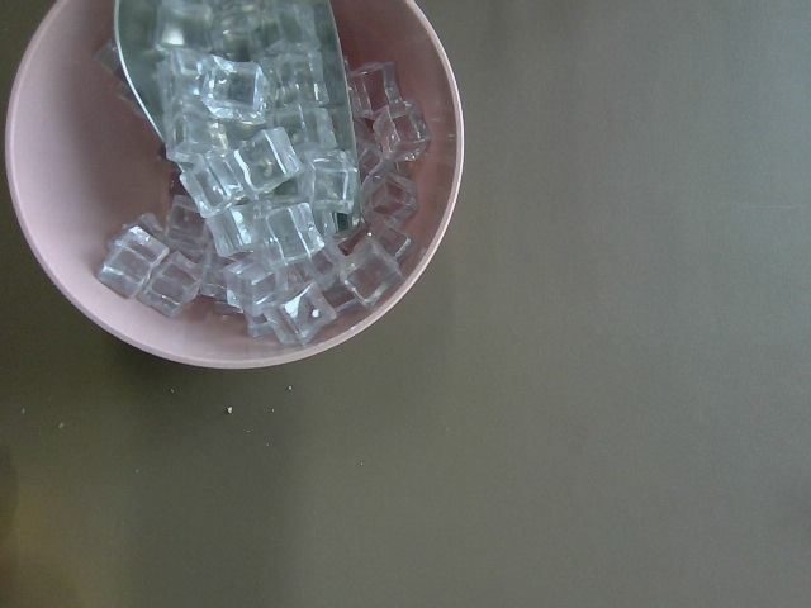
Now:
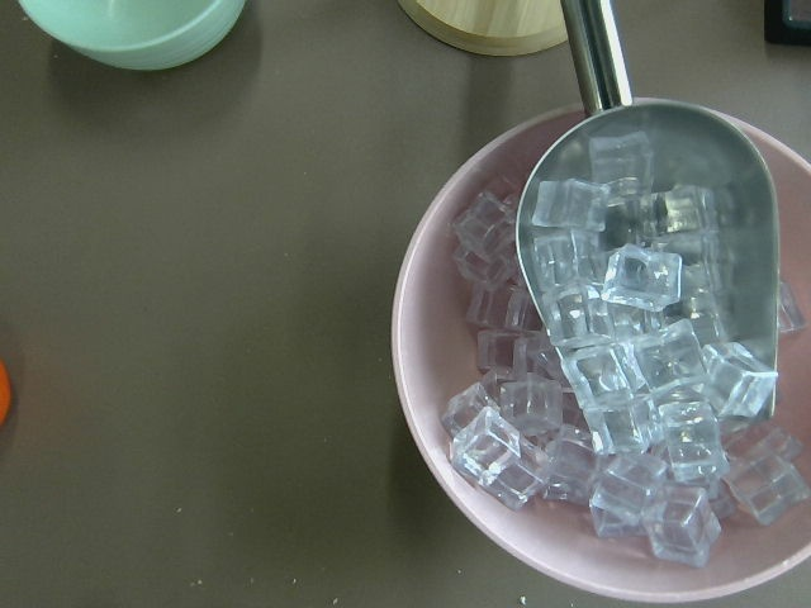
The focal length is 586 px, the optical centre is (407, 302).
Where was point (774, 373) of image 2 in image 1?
[358, 172]
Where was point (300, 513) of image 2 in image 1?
[25, 351]
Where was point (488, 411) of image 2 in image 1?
[134, 230]
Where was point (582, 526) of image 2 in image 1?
[242, 331]
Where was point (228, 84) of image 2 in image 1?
out of view
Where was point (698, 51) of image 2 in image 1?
out of view
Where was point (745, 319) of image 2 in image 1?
[343, 129]
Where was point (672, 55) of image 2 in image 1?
out of view
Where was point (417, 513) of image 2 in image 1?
hidden
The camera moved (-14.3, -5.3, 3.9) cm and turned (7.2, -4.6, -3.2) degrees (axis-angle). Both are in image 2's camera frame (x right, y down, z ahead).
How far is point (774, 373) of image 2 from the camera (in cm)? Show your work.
Match in image 1: (358, 172)
Lens distortion: small
Without the rotation = (358, 172) rotated by (-7.2, 4.6, 3.2) degrees = (411, 247)
Parallax in x = 411 - 774 = -363 px
Pixels from centre = 411 - 407 = 4 px
Depth = (focal length * move right - pixels from centre * move ahead) / parallax = (586 * (-14.3) - 4 * 3.9) / (-363) = (-8379.8 - 15.6) / (-363) = -8395.4 / (-363) = 23.1 cm
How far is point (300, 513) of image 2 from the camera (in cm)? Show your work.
Match in image 1: (25, 351)
Lens distortion: small
Without the rotation = (25, 351) rotated by (-7.2, 4.6, 3.2) degrees = (79, 403)
Parallax in x = 79 - 300 = -221 px
Pixels from centre = 79 - 407 = -328 px
Depth = (focal length * move right - pixels from centre * move ahead) / parallax = (586 * (-14.3) - (-328) * 3.9) / (-221) = (-8379.8 - (-1279.2)) / (-221) = -7100.6 / (-221) = 32.1 cm
